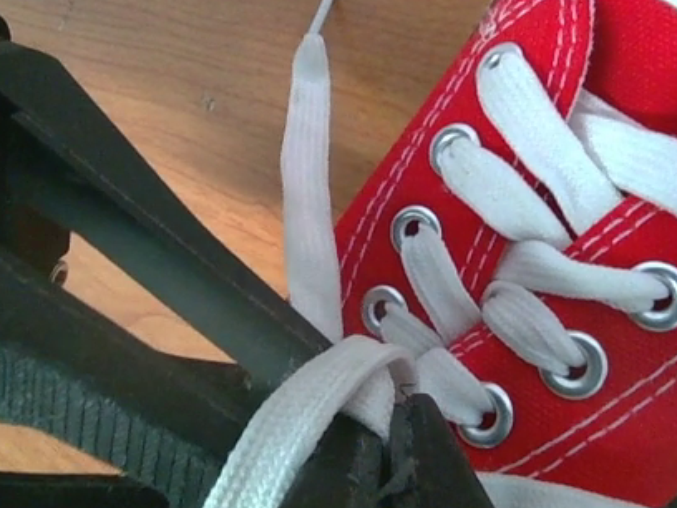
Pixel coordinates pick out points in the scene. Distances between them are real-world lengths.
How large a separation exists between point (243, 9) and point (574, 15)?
13.0 cm

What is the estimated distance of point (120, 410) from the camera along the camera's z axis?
7.3 centimetres

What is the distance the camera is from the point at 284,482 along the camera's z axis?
0.225 feet

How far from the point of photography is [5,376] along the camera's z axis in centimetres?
7.1

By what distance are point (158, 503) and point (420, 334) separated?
0.050 m

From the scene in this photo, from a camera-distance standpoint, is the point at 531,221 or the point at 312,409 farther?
the point at 531,221

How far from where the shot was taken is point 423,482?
6.8cm

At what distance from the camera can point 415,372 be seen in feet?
0.325

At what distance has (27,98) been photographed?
10.0cm

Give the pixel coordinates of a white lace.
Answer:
(281, 425)

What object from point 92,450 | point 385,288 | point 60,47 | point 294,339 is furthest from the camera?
point 60,47

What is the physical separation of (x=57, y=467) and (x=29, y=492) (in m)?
0.160

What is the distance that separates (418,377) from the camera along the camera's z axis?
0.354 feet

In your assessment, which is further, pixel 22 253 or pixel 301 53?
pixel 301 53

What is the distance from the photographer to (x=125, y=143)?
10.6 cm

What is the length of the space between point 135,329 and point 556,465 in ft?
0.517

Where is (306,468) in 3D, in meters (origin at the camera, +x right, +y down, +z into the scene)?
(-0.003, 0.022, 0.070)

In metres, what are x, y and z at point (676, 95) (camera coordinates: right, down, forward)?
(0.053, -0.025, 0.097)
